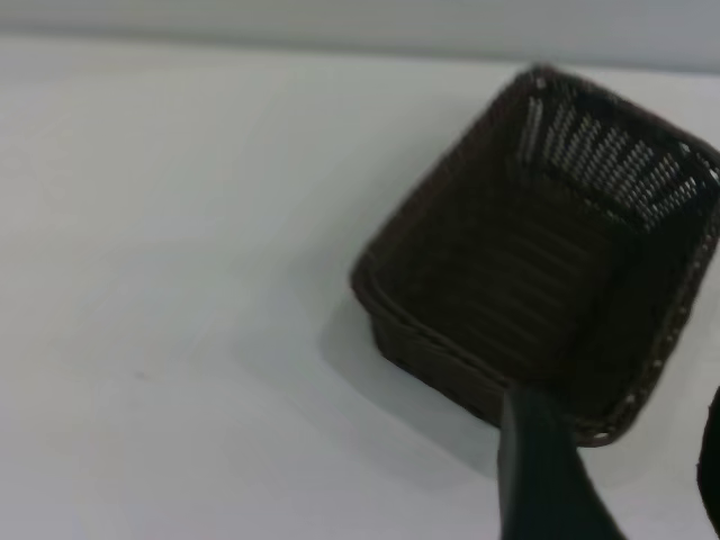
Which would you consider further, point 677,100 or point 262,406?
point 677,100

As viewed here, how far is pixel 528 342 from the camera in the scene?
0.535 m

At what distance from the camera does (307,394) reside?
0.493 metres

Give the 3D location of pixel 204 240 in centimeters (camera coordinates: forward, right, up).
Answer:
(55.1, -13.0, 3.0)

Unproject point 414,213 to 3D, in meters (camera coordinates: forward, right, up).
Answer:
(0.473, 0.032, 0.045)

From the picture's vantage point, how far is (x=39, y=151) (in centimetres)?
57.5

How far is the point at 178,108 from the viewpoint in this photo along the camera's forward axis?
0.620 metres

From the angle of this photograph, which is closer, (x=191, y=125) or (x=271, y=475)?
(x=271, y=475)

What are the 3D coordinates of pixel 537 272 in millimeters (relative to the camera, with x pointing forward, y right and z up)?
(571, 140, 5)

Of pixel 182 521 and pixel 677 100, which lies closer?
pixel 182 521

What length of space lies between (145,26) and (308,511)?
1.553 feet

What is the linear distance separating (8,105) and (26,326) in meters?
0.221

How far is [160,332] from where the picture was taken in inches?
19.80

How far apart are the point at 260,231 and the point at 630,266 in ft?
1.014

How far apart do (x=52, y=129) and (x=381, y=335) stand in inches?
13.40

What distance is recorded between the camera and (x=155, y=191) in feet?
1.867

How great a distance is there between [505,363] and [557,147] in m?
0.198

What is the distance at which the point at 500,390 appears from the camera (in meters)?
0.405

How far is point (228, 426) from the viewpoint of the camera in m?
0.473

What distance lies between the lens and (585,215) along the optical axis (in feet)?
1.982

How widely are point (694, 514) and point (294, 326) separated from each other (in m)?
0.314
